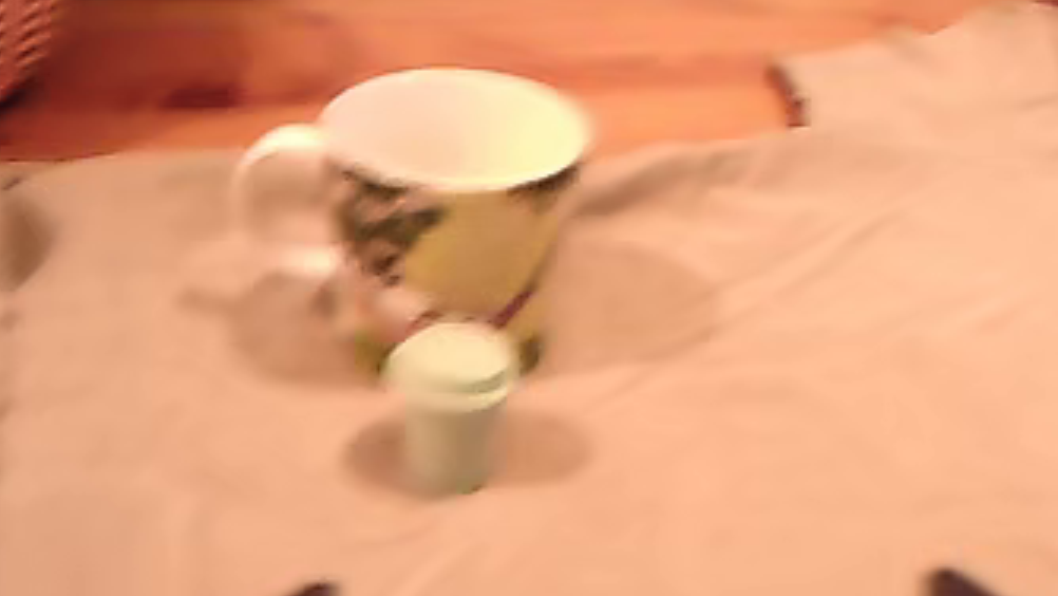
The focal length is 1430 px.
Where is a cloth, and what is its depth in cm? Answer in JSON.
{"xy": [812, 578], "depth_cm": 40.1}
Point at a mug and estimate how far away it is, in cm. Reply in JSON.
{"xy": [445, 210], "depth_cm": 41.6}
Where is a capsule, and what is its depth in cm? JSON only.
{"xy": [451, 407], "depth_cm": 39.4}
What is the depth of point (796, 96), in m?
0.668
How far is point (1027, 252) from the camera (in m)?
0.571
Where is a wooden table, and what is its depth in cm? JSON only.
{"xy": [590, 7], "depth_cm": 76.1}
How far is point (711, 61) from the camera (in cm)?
71.3
